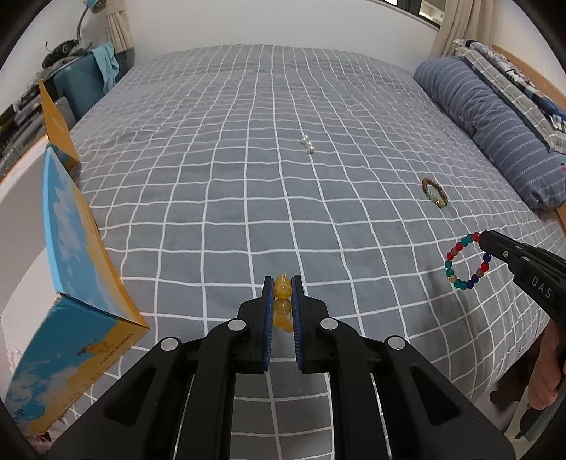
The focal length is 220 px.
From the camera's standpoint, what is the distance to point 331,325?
0.071 meters

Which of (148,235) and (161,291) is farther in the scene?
(148,235)

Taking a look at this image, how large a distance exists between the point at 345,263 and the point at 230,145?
254 millimetres

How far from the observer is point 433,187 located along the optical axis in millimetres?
315

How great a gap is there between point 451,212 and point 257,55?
3.002ft

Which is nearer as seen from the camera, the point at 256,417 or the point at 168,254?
the point at 256,417

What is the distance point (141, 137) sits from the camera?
0.352 m

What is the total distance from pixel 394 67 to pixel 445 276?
1.165 m

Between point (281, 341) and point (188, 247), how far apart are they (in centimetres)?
13.4

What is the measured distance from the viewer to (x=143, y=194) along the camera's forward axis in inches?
10.03

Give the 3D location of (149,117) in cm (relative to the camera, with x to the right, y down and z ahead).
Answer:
(-32.7, -28.6, 41.1)

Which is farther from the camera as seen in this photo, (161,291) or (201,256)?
(201,256)

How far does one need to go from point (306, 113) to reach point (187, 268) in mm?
407

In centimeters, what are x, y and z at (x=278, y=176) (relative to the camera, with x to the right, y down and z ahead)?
(-0.4, -7.6, 28.9)

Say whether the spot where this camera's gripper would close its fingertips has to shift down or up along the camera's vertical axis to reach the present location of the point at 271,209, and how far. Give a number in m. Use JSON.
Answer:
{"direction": "up", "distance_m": 0.062}

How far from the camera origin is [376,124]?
445 mm

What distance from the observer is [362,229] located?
248 mm

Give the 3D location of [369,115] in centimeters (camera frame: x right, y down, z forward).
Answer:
(23.1, -30.6, 47.4)

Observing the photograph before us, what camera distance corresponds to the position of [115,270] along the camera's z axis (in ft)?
0.618

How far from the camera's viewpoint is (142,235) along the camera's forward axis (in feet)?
0.717

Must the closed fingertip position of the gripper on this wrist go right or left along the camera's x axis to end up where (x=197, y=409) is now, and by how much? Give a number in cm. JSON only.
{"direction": "left", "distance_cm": 2.0}

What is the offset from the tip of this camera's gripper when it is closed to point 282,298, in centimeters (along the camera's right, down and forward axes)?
(0.1, -0.1, -2.1)

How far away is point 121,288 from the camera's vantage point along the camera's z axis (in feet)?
0.559

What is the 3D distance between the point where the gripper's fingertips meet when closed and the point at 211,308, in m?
0.091

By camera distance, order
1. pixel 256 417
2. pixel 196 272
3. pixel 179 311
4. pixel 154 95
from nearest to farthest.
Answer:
pixel 256 417 < pixel 179 311 < pixel 196 272 < pixel 154 95

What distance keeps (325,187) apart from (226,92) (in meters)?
0.444

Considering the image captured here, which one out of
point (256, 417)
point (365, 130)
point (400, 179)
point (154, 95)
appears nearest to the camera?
point (256, 417)
